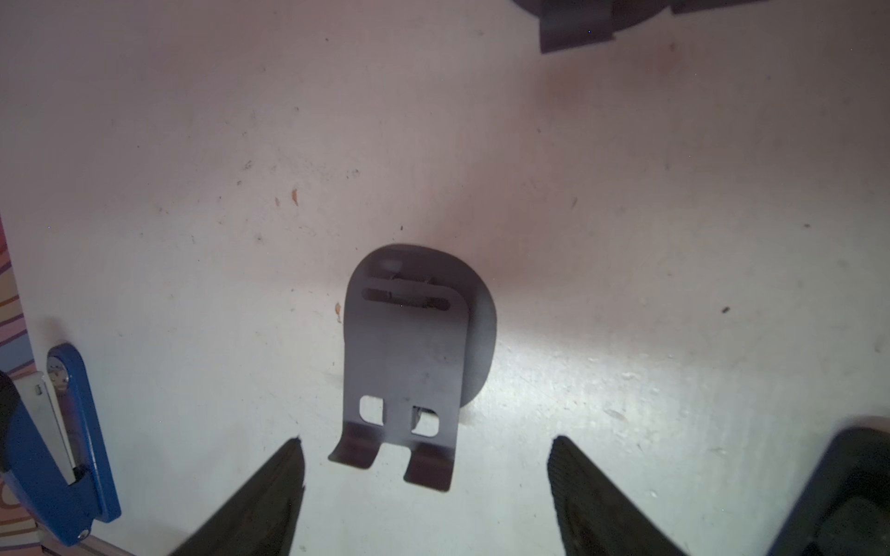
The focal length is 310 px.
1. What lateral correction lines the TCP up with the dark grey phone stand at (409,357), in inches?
Left: 0.4 inches.
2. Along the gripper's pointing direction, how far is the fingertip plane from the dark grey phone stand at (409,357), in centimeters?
5.4 centimeters.
